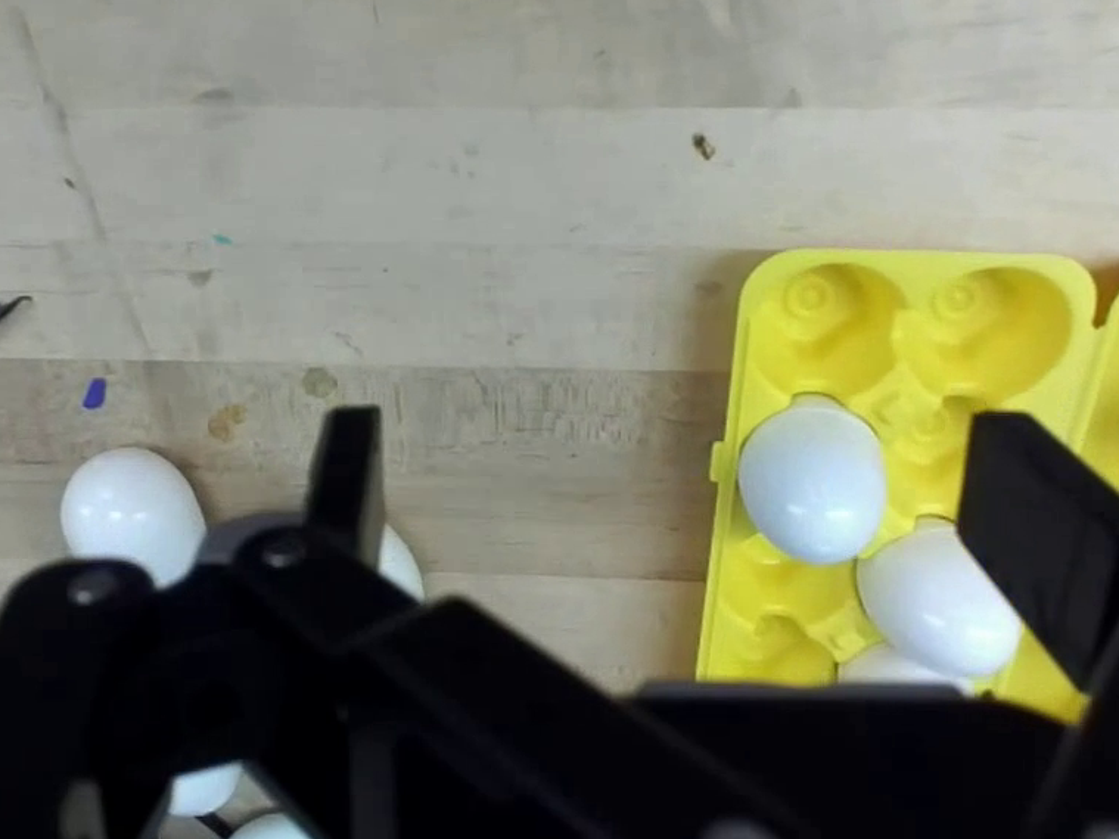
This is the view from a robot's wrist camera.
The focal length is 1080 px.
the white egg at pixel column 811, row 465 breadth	5 centimeters
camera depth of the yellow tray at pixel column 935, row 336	35 centimeters
